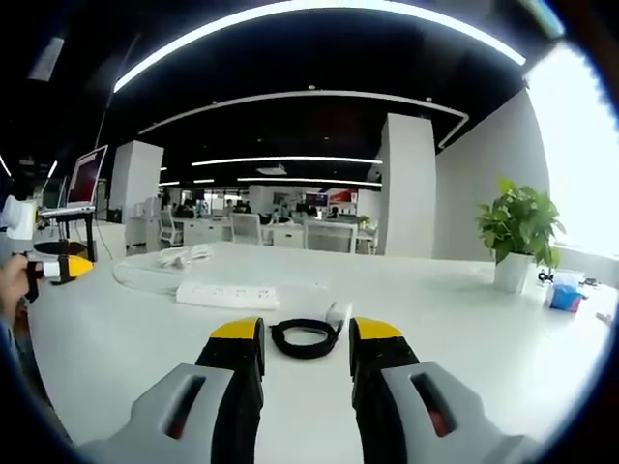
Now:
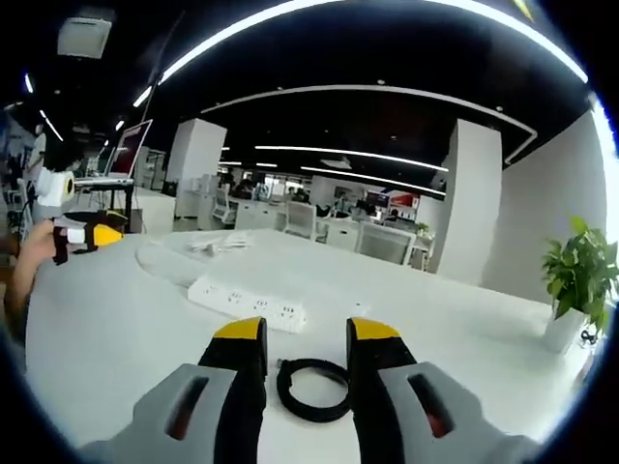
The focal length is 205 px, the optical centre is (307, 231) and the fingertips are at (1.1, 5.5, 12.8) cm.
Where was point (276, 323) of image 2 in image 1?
[257, 304]
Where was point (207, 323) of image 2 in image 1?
[197, 317]
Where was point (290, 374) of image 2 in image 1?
[282, 331]
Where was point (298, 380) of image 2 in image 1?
[289, 336]
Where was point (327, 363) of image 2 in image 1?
[309, 321]
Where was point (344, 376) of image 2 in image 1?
[325, 329]
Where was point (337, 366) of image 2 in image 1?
[317, 322]
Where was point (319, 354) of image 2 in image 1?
[300, 316]
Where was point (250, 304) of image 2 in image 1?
[232, 293]
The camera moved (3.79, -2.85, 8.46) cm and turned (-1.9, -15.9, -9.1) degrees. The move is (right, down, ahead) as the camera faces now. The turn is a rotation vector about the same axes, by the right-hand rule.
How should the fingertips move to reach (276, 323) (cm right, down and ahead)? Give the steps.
Match in image 1: (257, 304)
Lens distortion: too large to triangulate
Estimated depth ≈ 29.9 cm
Right of the camera ≈ -5.0 cm
Down from the camera ≈ 14.6 cm
From the fingertips = (right, down, depth) − fingertips = (-5.0, 14.6, 29.9) − (1.1, 5.5, 12.8) = (-6.1, 9.1, 17.1) cm
Between the fingers? no
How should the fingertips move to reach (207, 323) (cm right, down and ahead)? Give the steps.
Match in image 1: (197, 317)
Lens distortion: large, but it mostly cancels out here
Corrected for the turn = (197, 317) rotated by (1.9, 15.9, 9.1) degrees = (253, 289)
Shift in x = 253 − 207 = 46 px
Pixels from centre = 253 − 307 = -54 px
Depth = (focal length × move right − pixels from centre × move ahead) / shift = (205 × 3.79 − (-54) × 8.46) / 46 = (776.95 − (-456.84)) / 46 = 1233.79 / 46 = 26.8 cm
Right of the camera ≈ -15.7 cm
Down from the camera ≈ 14.4 cm
From the fingertips = (right, down, depth) − fingertips = (-15.7, 14.4, 26.8) − (1.1, 5.5, 12.8) = (-16.8, 8.9, 14.0) cm
Between the fingers? no
